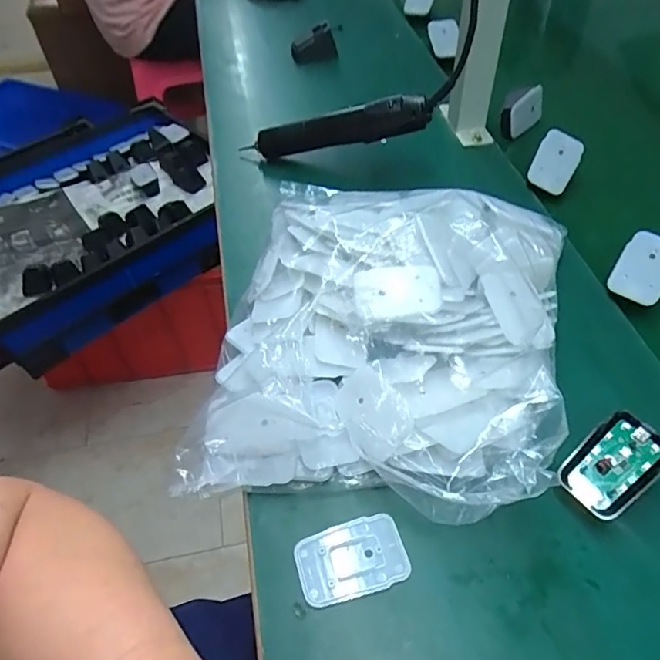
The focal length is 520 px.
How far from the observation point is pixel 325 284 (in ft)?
1.392

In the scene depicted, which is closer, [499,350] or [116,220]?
[499,350]

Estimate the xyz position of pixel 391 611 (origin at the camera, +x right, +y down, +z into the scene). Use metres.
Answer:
(0.038, 0.173, 0.321)

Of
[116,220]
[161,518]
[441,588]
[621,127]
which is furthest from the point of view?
[621,127]

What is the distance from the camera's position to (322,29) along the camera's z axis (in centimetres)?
77.1

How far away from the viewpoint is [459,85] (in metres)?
0.605

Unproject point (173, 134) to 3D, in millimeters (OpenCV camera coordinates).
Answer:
(-350, -439, 1171)

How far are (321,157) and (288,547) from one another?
1.447ft

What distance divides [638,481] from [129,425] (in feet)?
3.774

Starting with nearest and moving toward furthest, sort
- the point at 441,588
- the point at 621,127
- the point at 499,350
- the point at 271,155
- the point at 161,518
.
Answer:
the point at 441,588 → the point at 499,350 → the point at 271,155 → the point at 161,518 → the point at 621,127

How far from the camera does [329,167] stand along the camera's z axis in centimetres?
62.4

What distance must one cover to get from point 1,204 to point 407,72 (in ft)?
2.744

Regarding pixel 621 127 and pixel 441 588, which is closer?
pixel 441 588

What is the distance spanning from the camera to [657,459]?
1.135ft

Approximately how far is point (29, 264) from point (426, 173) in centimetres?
73.4

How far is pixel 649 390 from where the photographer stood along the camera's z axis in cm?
41.4

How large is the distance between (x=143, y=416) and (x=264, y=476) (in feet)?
3.199

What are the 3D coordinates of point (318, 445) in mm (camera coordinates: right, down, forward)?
(-8, 80, 361)

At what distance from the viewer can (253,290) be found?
459mm

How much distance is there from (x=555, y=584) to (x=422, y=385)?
150 millimetres

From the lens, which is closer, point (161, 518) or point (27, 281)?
point (27, 281)

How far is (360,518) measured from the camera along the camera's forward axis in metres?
0.355

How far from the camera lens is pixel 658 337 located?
106.3 centimetres
